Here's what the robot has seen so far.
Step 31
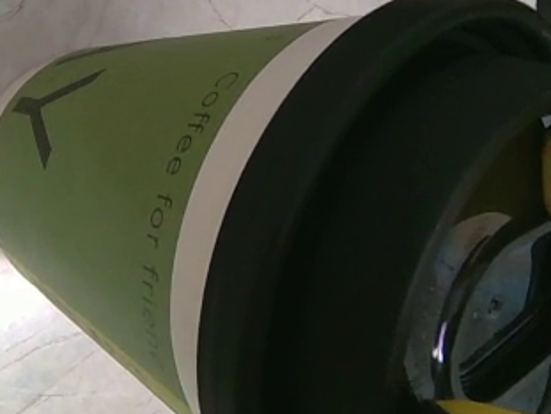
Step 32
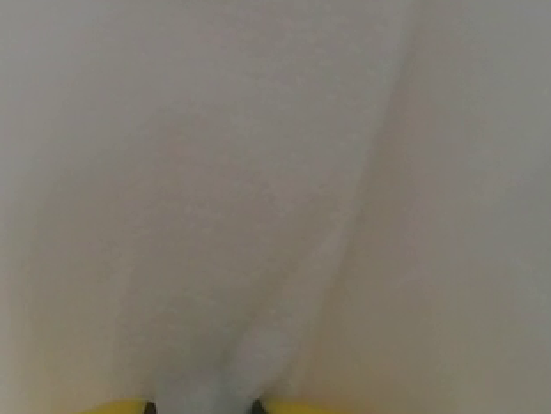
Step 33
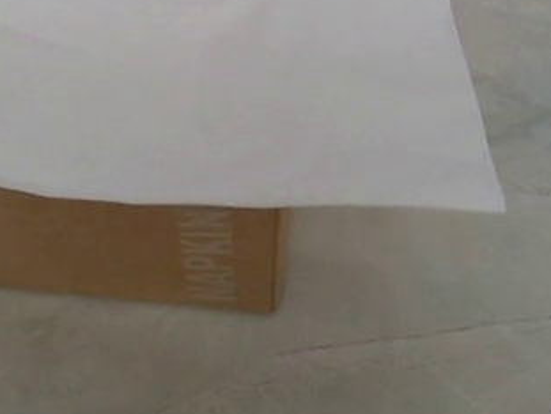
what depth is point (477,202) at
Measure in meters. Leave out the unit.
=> 0.129
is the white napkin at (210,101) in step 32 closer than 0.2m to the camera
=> yes
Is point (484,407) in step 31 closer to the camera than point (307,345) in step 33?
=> yes
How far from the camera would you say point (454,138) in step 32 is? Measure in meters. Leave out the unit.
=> 0.076
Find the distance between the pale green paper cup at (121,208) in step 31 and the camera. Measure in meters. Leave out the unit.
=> 0.105
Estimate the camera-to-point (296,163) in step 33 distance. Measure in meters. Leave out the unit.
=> 0.135
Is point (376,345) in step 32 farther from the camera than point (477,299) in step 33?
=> no
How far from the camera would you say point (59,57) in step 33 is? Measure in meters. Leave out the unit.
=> 0.154
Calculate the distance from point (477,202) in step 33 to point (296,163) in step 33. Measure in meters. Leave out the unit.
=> 0.033
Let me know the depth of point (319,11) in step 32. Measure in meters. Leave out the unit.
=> 0.076
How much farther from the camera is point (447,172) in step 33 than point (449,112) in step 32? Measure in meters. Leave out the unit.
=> 0.058
